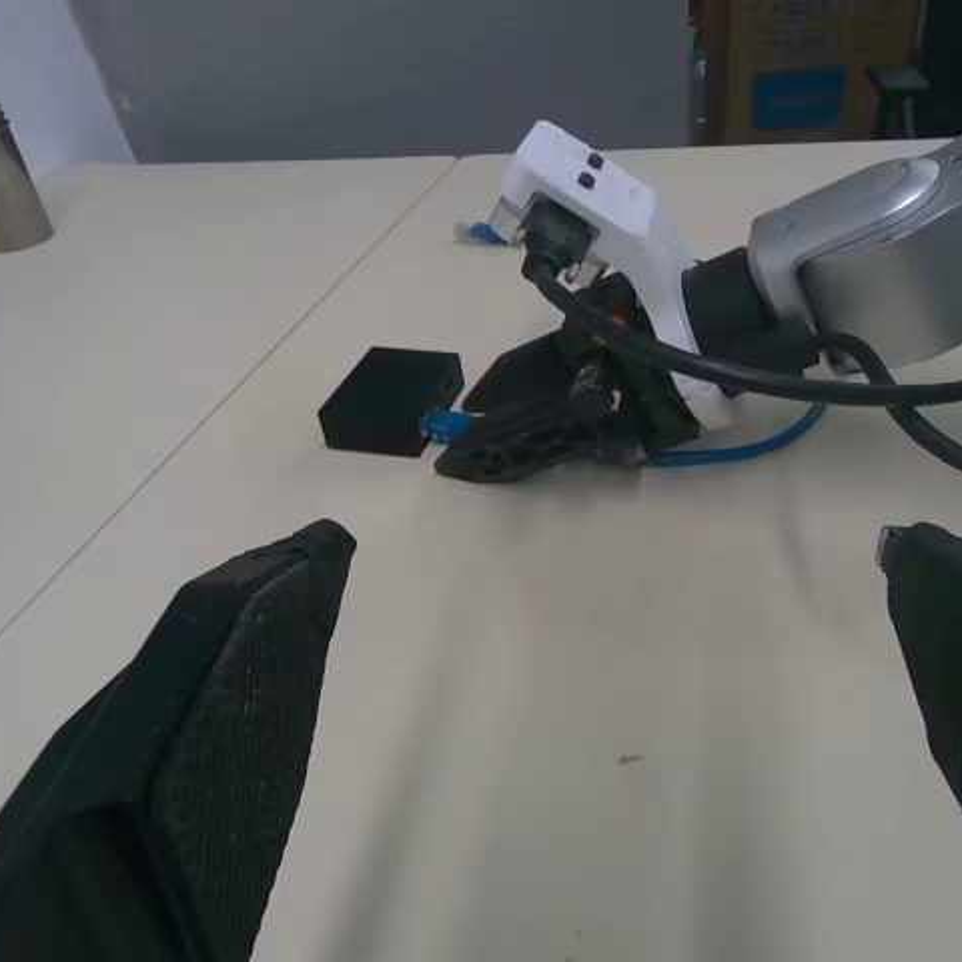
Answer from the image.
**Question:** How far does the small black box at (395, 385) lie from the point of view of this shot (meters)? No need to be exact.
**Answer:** Roughly 0.35 meters.

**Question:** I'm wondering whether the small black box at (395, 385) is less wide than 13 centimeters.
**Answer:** Yes.

